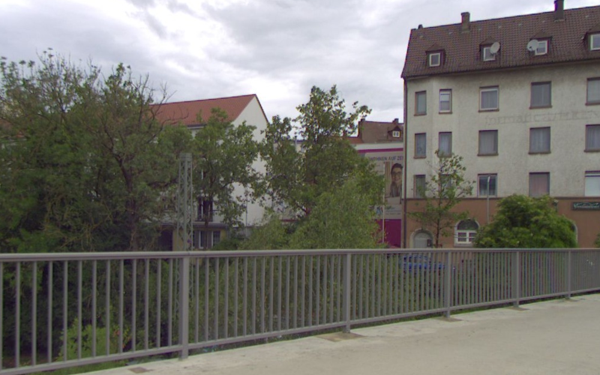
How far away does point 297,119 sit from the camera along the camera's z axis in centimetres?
3944

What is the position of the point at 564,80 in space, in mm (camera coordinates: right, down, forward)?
(18151, -7128, 45720)

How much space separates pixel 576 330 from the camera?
8611 millimetres

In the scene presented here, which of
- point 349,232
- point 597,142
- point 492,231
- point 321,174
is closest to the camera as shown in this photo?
point 349,232

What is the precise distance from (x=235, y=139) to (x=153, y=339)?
15.6m

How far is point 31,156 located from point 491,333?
2909cm

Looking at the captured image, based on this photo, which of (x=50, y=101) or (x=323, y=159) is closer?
(x=50, y=101)

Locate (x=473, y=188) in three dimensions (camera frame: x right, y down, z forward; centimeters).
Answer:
(1023, 15, 3812)

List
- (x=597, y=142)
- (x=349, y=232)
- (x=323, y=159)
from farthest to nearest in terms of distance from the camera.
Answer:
(x=597, y=142) → (x=323, y=159) → (x=349, y=232)

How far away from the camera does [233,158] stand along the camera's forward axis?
37.8m

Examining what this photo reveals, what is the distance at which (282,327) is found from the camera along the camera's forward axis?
56.0 ft

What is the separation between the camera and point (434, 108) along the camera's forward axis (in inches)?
1877

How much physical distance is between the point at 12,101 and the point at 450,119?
31.6 m

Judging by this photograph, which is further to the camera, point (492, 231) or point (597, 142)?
point (597, 142)

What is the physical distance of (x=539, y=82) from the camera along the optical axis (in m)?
46.6

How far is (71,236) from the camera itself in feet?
113

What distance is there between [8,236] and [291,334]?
25009mm

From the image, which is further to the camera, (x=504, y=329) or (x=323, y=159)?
(x=323, y=159)

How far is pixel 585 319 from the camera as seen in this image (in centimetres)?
977

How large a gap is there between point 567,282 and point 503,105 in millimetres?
36378

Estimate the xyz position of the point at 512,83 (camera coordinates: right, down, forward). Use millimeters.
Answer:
(15019, -7154, 46679)

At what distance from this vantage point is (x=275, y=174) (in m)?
37.5

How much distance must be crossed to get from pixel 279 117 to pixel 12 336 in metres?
21.1
